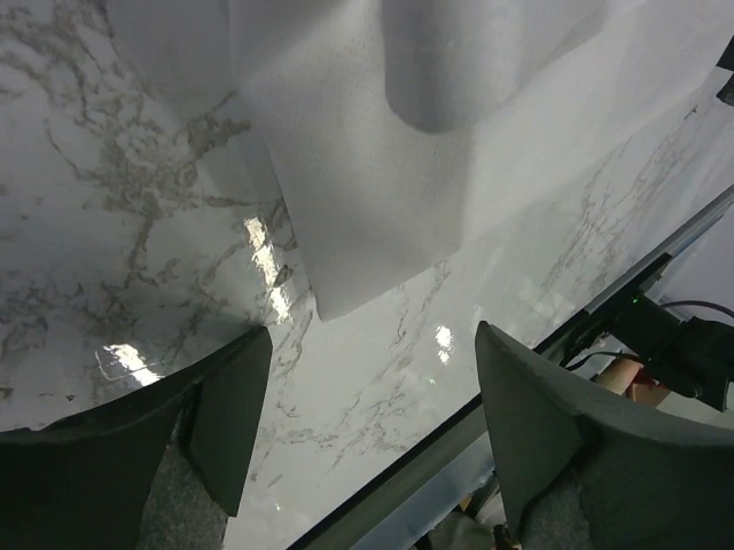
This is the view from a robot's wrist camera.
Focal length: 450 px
**What is the depth separation between pixel (107, 53) and pixel (395, 397), the farther of the two? I need it in cm. Digits only.**
19.9

**What's the distance from my viewpoint to pixel (30, 64)? I need it in cm. Digits only.**
6.9

**Depth estimate for pixel (680, 516), please. I need it in cm. Digits only.**
5.3

**What's the camera's distance to pixel (588, 182)? I need it in cm. Digits only.**
25.1

